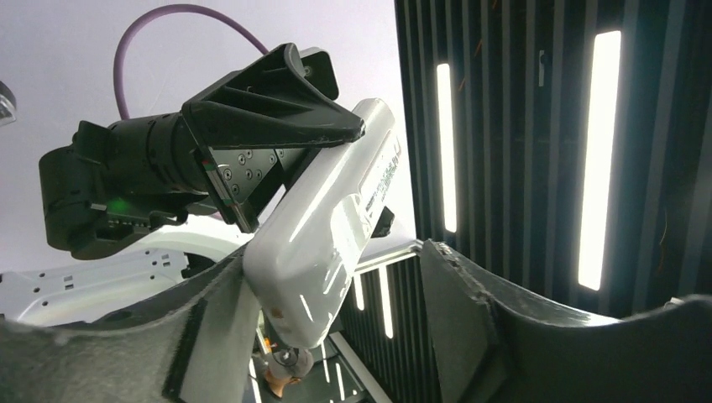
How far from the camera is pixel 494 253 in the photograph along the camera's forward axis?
2.56m

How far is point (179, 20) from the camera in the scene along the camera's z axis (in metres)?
0.69

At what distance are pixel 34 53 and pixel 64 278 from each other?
437 millimetres

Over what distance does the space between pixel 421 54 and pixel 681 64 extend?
5.273 ft

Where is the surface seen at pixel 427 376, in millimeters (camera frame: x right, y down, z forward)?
(775, 1881, 3896)

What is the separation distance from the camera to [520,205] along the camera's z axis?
90.31 inches

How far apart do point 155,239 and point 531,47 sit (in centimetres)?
209.0

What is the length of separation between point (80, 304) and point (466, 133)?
7.974ft

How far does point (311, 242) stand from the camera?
12.2 centimetres

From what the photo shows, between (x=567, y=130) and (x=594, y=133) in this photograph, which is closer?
(x=594, y=133)

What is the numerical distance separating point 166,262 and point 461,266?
46.1cm

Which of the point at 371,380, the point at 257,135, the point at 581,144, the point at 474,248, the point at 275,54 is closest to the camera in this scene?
the point at 257,135

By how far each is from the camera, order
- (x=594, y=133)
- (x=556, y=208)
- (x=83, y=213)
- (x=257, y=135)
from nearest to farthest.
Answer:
(x=257, y=135)
(x=83, y=213)
(x=594, y=133)
(x=556, y=208)

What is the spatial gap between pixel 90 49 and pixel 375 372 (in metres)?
5.03

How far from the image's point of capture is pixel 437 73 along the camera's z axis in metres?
2.56

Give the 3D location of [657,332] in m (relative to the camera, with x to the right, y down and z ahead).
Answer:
(0.036, 0.016, 0.043)

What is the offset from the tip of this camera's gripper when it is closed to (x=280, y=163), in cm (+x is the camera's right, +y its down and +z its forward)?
(-4.6, -4.4, 8.8)

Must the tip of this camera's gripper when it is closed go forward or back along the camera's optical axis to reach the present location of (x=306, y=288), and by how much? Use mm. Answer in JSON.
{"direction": "back", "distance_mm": 32}

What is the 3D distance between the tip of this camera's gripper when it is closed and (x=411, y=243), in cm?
91.8

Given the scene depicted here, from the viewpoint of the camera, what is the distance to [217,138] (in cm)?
17.4

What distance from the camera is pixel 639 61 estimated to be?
4.797 ft

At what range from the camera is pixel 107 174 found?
254 mm

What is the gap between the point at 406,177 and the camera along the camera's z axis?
1014 millimetres

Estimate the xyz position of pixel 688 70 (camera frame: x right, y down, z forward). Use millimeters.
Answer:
(1267, -504, 1372)

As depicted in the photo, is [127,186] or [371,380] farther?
[371,380]

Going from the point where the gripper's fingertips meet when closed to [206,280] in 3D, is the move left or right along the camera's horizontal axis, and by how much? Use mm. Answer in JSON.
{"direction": "left", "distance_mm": 38}

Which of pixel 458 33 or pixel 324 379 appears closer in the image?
pixel 458 33
